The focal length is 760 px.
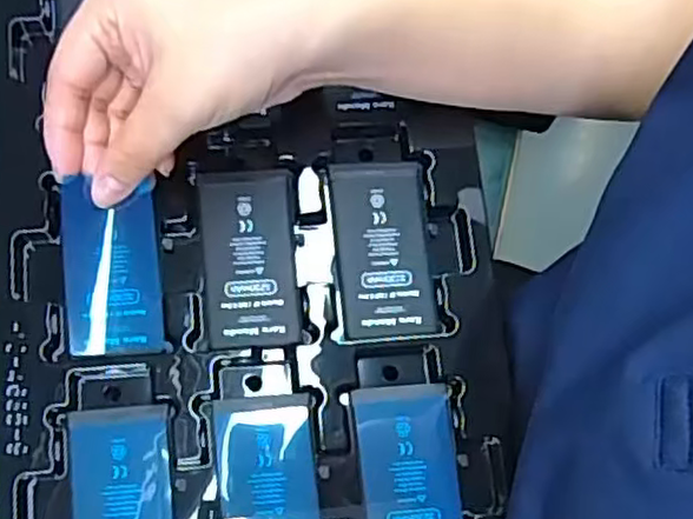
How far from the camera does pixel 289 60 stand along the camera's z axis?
12.42 inches

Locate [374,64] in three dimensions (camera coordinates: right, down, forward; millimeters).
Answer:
(10, -81, 339)

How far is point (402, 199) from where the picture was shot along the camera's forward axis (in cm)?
37.1

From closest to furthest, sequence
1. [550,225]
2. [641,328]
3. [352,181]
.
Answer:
[641,328]
[352,181]
[550,225]

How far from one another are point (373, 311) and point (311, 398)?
49 mm

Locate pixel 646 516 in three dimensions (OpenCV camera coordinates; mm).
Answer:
(86, 75, 218)

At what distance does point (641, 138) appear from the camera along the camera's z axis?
0.984ft

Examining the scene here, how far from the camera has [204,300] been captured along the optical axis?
343 millimetres

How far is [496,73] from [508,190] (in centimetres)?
27.6

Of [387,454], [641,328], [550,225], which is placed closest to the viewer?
[641,328]

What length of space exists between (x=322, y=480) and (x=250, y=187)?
0.461 ft

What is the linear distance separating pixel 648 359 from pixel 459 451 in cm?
12.8

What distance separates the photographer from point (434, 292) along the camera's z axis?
35.8 centimetres

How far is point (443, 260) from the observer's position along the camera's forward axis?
368 millimetres

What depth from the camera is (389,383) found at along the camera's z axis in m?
0.346

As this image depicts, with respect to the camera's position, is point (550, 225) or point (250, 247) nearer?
point (250, 247)

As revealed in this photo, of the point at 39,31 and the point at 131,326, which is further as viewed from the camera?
the point at 39,31

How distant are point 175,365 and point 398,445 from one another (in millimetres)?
106

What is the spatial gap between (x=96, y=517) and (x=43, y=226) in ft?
0.435

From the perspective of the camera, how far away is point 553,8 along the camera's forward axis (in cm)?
33.7

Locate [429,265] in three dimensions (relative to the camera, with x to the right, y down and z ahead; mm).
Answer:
(38, 4, 365)

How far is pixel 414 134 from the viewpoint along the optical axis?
0.414m
